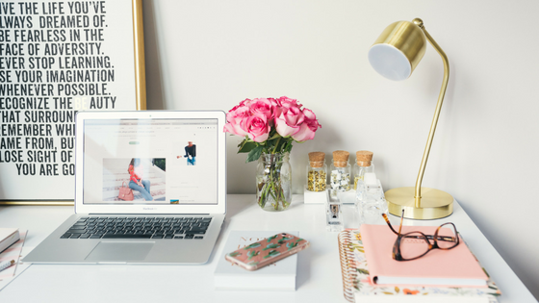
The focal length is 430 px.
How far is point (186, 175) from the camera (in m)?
0.88
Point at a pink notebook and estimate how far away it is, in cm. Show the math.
Position in the image: (422, 266)
Endpoints: (365, 249), (487, 277)
Size in pixels = sqrt((487 - 365)^2 + (277 - 249)^2) = 125 px
Real size: about 18.4 cm
Depth = focal length * real size / size in pixels = 430 * 18.4 / 125 = 63.3 cm
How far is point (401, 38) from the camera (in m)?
0.74
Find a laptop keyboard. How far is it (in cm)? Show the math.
Position in the image: (139, 228)
Endpoints: (62, 236), (208, 224)
Size in pixels = sqrt((208 - 62)^2 + (236 - 224)^2) = 146 px
Real size: about 27.9 cm
Depth = focal length * real size / size in pixels = 430 * 27.9 / 146 = 82.2 cm
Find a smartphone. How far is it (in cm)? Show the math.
Position in the image: (267, 251)
Endpoints: (227, 260), (307, 240)
Size in pixels = sqrt((307 - 227)^2 + (260 - 240)^2) = 82 px
Real size: about 13.2 cm
Depth = focal length * real size / size in pixels = 430 * 13.2 / 82 = 69.2 cm
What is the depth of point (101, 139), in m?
0.89
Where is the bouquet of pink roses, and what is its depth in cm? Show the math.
Position in the image: (270, 125)
Endpoints: (224, 128), (318, 122)
Size in pixels = sqrt((318 - 224)^2 + (128 - 122)^2) = 94 px
Real size: about 18.3 cm
Depth = focal length * real size / size in pixels = 430 * 18.3 / 94 = 83.7 cm
